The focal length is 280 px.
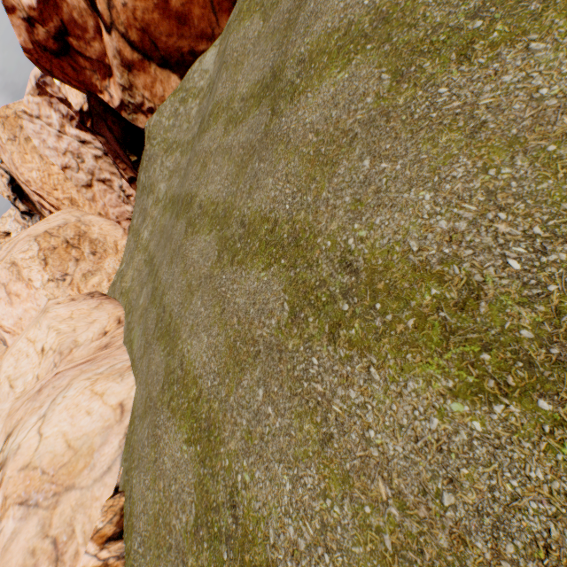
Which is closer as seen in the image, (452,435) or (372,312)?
(452,435)

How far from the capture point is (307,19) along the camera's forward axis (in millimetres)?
5504

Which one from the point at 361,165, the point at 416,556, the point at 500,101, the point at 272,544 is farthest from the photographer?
the point at 361,165

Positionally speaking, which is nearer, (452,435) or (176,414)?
(452,435)

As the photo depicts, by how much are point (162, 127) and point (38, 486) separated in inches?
768

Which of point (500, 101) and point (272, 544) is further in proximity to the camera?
point (272, 544)

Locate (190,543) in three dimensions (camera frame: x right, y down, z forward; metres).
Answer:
(-1.24, 3.44, 3.75)

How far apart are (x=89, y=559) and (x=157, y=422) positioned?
265cm

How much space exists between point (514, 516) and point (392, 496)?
2.49 feet

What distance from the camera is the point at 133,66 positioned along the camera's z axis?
17906 millimetres

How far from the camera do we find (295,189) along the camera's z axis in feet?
14.4

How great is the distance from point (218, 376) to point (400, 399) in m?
2.96

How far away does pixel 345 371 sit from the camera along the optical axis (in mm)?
2771

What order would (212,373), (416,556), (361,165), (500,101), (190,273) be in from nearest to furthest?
(416,556) → (500,101) → (361,165) → (212,373) → (190,273)

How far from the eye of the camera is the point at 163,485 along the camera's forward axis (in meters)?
4.78

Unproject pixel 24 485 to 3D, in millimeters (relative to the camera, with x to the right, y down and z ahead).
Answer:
(-7398, 5779, 8094)

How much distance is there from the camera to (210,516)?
360 cm

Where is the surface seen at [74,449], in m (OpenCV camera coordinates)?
(-6.15, 4.89, 8.35)

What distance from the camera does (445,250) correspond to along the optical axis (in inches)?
94.1

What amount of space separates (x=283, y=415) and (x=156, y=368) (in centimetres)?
520

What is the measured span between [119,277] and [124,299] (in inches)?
165

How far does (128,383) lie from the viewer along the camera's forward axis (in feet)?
30.7

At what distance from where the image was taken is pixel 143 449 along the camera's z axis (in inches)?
241
